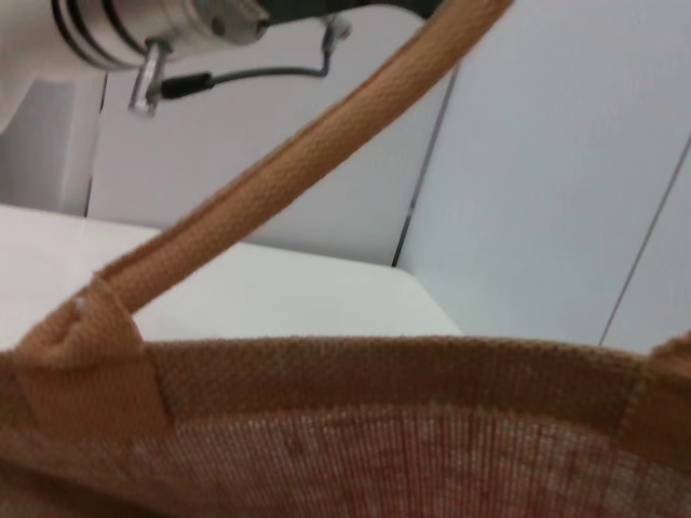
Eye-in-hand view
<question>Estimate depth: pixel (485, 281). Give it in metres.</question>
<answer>approx. 0.695 metres</answer>
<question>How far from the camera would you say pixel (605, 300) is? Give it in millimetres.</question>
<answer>approx. 532 millimetres</answer>
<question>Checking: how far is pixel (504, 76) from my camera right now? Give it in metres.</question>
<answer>approx. 0.718 metres</answer>
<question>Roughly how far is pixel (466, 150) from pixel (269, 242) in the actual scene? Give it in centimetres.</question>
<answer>approx. 26.7 centimetres</answer>
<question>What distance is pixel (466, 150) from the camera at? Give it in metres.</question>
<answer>approx. 0.770 metres</answer>
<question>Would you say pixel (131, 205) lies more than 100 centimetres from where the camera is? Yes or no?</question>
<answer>no</answer>
